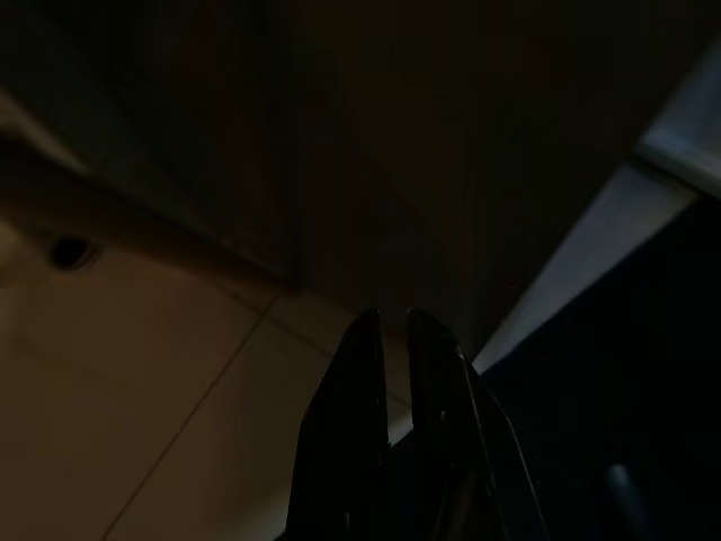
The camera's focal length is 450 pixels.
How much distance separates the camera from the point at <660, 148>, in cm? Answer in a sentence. From the viewpoint of this photo, the point at <660, 148> is 76.2 cm away.
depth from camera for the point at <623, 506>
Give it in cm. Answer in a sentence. Relative to the camera, the point at <623, 506> sits at a depth of 59.2 cm.
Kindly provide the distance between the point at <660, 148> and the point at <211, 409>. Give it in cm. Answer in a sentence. The point at <211, 409> lies at a distance from the point at <660, 148> of about 86.4 cm.
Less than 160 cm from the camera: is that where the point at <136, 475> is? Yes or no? yes
